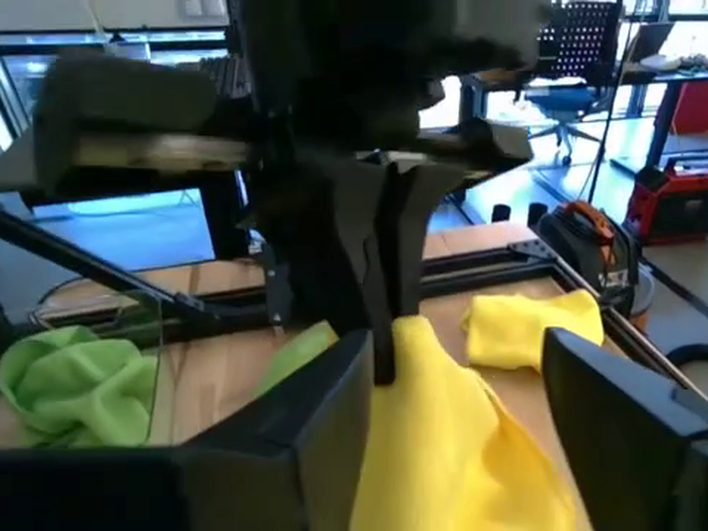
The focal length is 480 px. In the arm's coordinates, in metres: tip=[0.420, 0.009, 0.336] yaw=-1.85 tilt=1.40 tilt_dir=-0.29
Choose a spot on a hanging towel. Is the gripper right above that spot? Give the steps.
Hanging towel: pixel (446, 434)
Going straight down, the gripper lands at: (453, 506)
Error right in the picture ≈ -0.001 m
Error up in the picture ≈ 0.018 m
Picture right, in the arm's axes = (cos(yaw), sin(yaw)) = (cos(-1.85), sin(-1.85)) = (-0.276, -0.961)
Picture up, in the arm's axes = (-sin(yaw), cos(yaw)) = (0.961, -0.276)
Move = error right · picture right + error up · picture up = -0.001 · (-0.276, -0.961) + 0.018 · (0.961, -0.276) = (0.018, -0.004) m
Goal = tip + move = (0.420, 0.009) + (0.018, -0.004) = (0.438, 0.005) m
Distance to move = √(0.018² + (-0.004)²) = 0.018 m
Lined up (within 0.02 m)? 0.018 < 0.02, so yes
